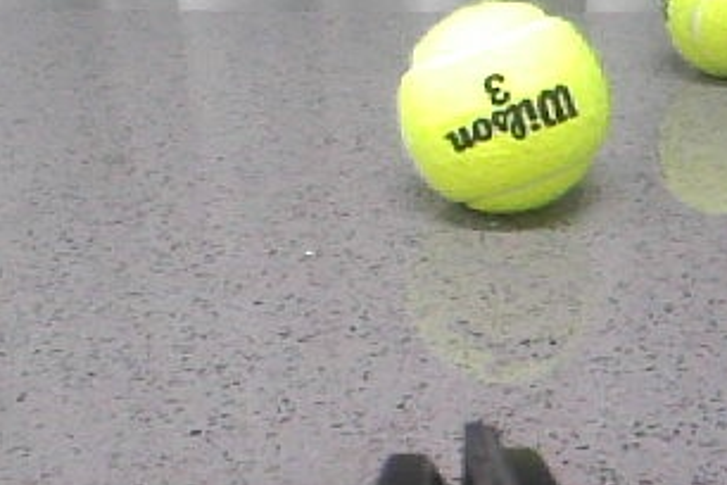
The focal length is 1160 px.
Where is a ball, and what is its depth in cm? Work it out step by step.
Location: (504, 103)
Edges: (456, 200), (548, 15)
Apparent size = sqrt((548 - 456)**2 + (200 - 15)**2) = 207 px
True size ~ 6.4 cm
Depth = focal length * true size / apparent size = 1160 * 6.4 / 207 = 35.9 cm
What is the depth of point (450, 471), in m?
0.252
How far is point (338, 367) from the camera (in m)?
0.295
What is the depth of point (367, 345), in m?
0.305
